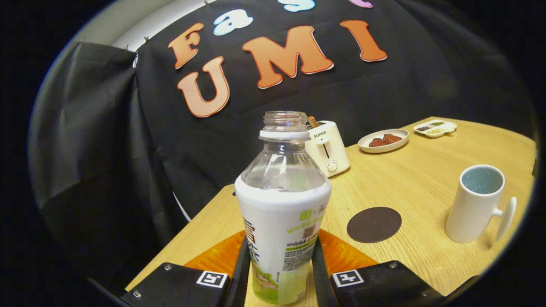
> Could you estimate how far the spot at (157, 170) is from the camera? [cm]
82.0 centimetres
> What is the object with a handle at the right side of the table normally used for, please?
It is a mug, which is normally used for drinking beverages such as coffee or tea.
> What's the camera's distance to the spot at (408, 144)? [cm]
42.4 centimetres
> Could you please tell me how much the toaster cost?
Sorry, the photo can't show that.
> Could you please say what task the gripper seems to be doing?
Gripping or moving a bottle.
